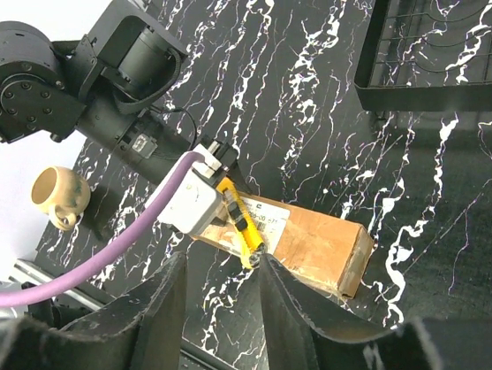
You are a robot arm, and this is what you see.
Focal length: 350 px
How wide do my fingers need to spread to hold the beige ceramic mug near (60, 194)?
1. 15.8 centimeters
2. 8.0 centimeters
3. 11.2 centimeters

3

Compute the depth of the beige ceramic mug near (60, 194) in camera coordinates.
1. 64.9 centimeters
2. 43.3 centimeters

1

